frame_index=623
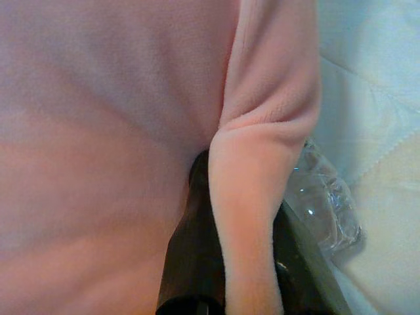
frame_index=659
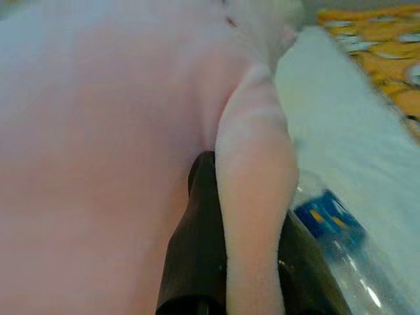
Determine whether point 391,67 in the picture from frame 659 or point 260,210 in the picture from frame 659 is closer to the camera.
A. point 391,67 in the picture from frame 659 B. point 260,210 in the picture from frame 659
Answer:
B
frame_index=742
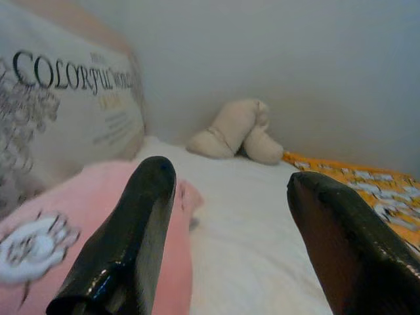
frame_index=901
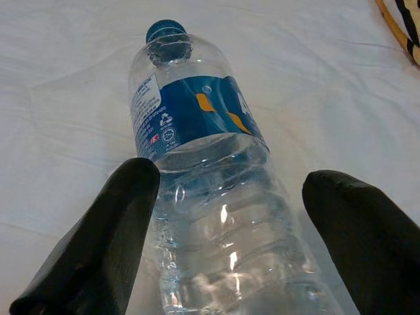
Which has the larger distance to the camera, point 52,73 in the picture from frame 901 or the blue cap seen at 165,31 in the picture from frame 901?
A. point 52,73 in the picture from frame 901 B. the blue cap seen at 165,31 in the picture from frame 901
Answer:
A
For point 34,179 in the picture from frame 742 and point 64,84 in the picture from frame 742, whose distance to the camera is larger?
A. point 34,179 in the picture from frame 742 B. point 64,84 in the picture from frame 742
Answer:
B
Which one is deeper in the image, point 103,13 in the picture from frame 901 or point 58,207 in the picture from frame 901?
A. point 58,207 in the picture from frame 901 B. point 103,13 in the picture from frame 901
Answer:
B
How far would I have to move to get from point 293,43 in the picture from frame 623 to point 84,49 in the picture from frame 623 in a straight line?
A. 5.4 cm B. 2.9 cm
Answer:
A
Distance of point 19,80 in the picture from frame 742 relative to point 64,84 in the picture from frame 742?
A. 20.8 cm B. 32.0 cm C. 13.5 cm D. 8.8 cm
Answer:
C
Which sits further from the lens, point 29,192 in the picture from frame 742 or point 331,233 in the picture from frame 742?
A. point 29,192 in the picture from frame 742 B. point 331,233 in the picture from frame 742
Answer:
A
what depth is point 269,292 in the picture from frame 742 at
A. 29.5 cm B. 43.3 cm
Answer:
B
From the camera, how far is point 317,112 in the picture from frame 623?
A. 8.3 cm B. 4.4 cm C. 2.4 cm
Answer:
A
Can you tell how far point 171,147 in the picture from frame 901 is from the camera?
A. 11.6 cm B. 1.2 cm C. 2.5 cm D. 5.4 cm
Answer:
A
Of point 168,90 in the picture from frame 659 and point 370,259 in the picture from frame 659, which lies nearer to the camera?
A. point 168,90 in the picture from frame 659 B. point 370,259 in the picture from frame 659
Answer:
A
